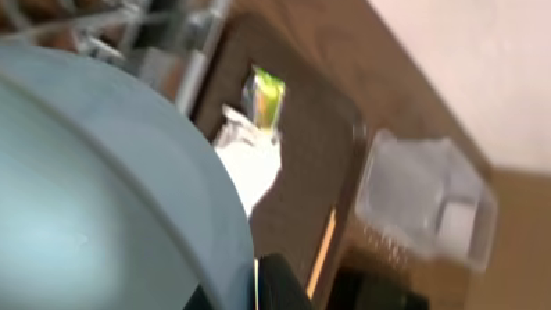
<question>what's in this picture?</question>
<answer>A blurry, tilted view of a wooden surface with a dark mat holding a crumpled white item and a green and yellow packet, a clear container to the right, a metal rack at the top and a big pale blue rounded object close up on the left.</answer>
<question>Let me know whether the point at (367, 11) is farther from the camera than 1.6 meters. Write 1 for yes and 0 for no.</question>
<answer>0</answer>
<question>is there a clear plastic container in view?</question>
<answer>Yes, there's a clear container on the right side.</answer>
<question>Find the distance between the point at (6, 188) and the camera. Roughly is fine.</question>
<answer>Close to 0.13 meters.</answer>
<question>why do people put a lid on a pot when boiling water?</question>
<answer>The lid traps heat and steam, so the water boils faster.</answer>
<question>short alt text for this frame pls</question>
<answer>Cluttered tabletop, blurry wrist-cam view</answer>
